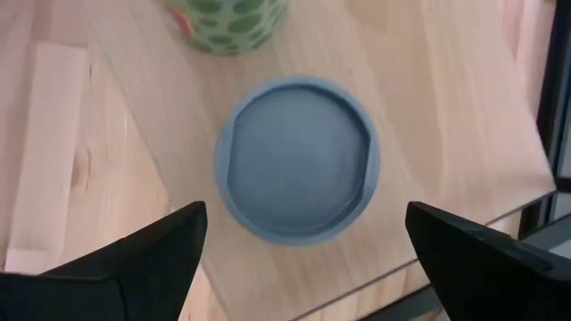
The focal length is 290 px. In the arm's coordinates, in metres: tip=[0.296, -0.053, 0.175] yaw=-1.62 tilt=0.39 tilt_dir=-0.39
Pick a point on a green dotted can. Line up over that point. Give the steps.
Green dotted can: at (227, 21)
Going straight down, the gripper lands at: (296, 201)
Gap right in the image ≈ -0.031 m
Gap up in the image ≈ 0.070 m
Image right, in the arm's axes = (cos(yaw), sin(yaw)) = (cos(-1.62), sin(-1.62)) = (-0.049, -0.999)
Image up, in the arm's axes = (-sin(yaw), cos(yaw)) = (0.999, -0.049)
Move = gap right · image right + gap up · image up = -0.031 · (-0.049, -0.999) + 0.070 · (0.999, -0.049) = (0.071, 0.028) m
Goal = tip + move = (0.296, -0.053) + (0.071, 0.028) = (0.367, -0.025) m
Distance to move = √(0.071² + 0.028²) = 0.076 m
Already lined up (within 0.02 m)? 0.076 ≥ 0.02, so no
